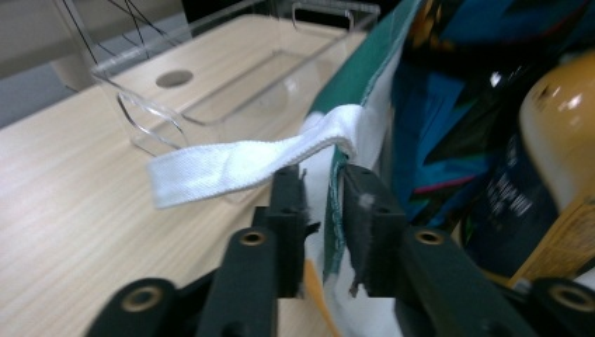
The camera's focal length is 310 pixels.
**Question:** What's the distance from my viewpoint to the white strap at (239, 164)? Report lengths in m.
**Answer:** 0.110 m or so.

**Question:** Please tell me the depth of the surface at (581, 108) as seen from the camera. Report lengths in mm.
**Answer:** Approximately 96 mm.

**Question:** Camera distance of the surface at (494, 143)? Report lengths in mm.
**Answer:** It's about 153 mm away.

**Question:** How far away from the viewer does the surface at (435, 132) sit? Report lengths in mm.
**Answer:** Looks like 173 mm.

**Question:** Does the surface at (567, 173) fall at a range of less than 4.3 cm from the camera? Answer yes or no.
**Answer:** No

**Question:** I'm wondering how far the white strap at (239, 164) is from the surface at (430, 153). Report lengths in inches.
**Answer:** About 4.7 in, straight-line.

